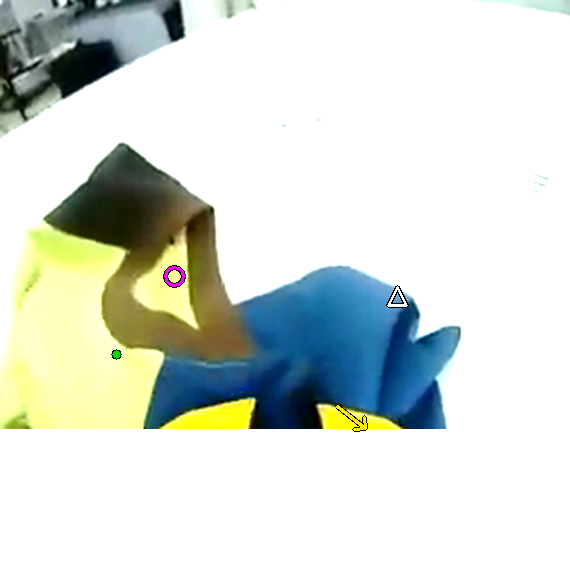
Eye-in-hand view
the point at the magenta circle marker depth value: 21.4 centimeters
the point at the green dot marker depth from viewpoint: 14.7 centimeters
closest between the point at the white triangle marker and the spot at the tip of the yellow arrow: the spot at the tip of the yellow arrow
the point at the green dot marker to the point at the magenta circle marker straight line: 7.1 centimeters
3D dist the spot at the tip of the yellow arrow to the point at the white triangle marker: 9.2 centimeters
